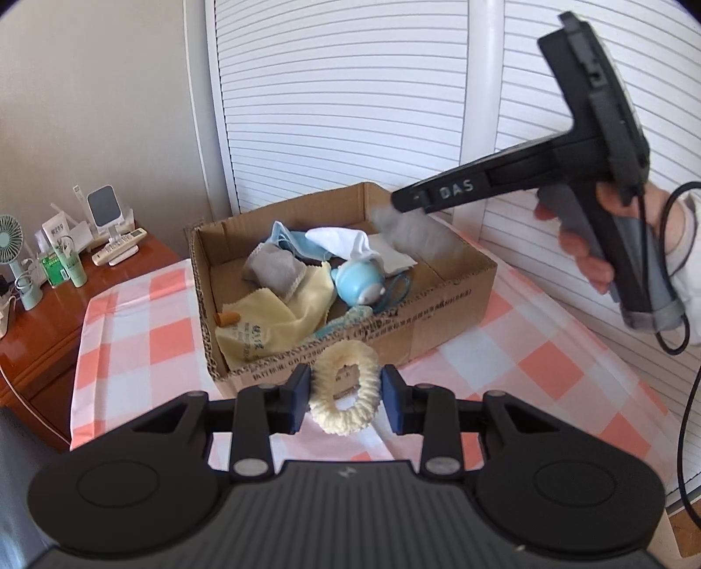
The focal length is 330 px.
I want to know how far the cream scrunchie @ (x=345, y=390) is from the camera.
Somewhere near 26.3 centimetres.
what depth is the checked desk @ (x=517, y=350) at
About 29.2 centimetres.
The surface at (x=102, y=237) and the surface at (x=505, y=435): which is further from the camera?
Probably the surface at (x=102, y=237).
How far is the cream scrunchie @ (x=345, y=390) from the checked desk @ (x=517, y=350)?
~17.5 centimetres
